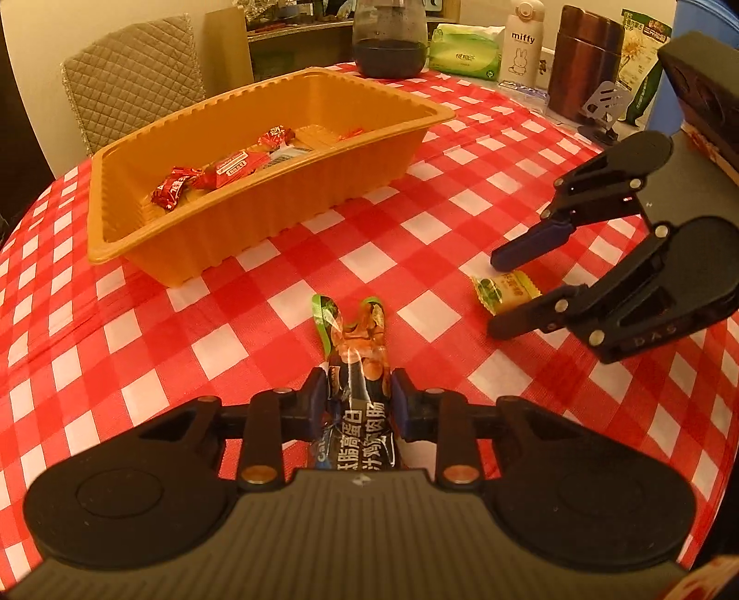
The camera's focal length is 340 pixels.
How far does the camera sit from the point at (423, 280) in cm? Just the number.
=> 21.8
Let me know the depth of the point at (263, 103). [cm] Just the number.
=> 32.8
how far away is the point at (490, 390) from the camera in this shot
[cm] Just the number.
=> 16.9
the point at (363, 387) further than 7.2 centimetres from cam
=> Yep.
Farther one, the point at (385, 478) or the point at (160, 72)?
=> point at (160, 72)
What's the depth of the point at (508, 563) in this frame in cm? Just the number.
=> 3.6
